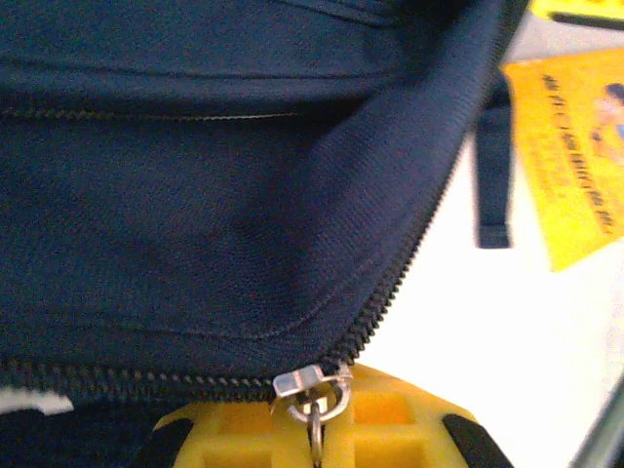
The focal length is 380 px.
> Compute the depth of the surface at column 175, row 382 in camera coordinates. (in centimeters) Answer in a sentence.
From the viewpoint of this photo, the surface at column 175, row 382 is 7.5 cm away.
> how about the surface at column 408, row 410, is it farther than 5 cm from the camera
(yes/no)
Yes
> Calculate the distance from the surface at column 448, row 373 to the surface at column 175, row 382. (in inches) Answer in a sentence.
The segment joining the surface at column 448, row 373 and the surface at column 175, row 382 has a length of 7.4 in.
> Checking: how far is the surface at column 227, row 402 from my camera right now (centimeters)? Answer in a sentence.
The surface at column 227, row 402 sits 7.0 cm from the camera.
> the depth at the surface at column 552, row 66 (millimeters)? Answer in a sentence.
From where the picture was taken, the surface at column 552, row 66 is about 279 mm away.
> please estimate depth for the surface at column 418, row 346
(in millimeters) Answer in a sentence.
Seen from the camera, the surface at column 418, row 346 lies at a depth of 215 mm.
